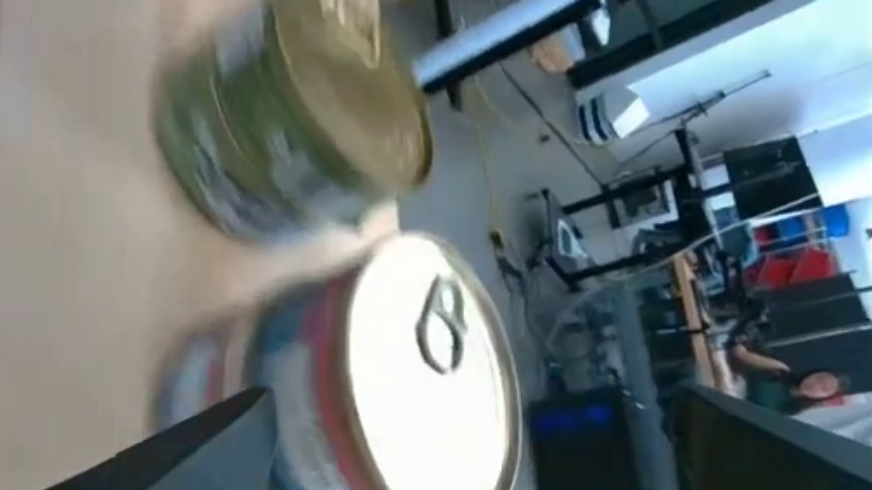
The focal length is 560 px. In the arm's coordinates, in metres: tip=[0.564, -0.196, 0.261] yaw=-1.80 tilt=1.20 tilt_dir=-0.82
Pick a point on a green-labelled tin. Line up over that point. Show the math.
Green-labelled tin: pixel (293, 127)
Going straight down, the gripper lands at: (150, 483)
Gap right in the picture ≈ -0.014 m, after correcting for the viewing angle (in raw pixels, the point is right of the landing spot)
Gap up in the picture ≈ 0.101 m
Picture right, in the arm's axes = (cos(yaw), sin(yaw)) = (cos(-1.80), sin(-1.80)) = (-0.227, -0.974)
Picture up, in the arm's axes = (-sin(yaw), cos(yaw)) = (0.974, -0.227)
Move = gap right · picture right + gap up · picture up = -0.014 · (-0.227, -0.974) + 0.101 · (0.974, -0.227) = (0.102, -0.009) m
Goal = tip + move = (0.564, -0.196) + (0.102, -0.009) = (0.666, -0.205) m
Distance to move = √(0.102² + (-0.009)²) = 0.102 m
Lined up already (within 0.02 m)? 0.102 ≥ 0.02, so no
